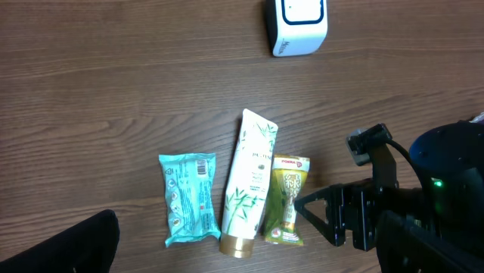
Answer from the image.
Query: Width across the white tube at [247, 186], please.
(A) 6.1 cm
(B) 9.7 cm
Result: (A) 6.1 cm
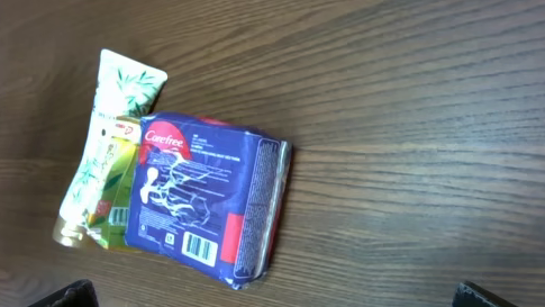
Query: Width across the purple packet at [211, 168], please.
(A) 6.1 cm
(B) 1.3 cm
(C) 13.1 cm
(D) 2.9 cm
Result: (C) 13.1 cm
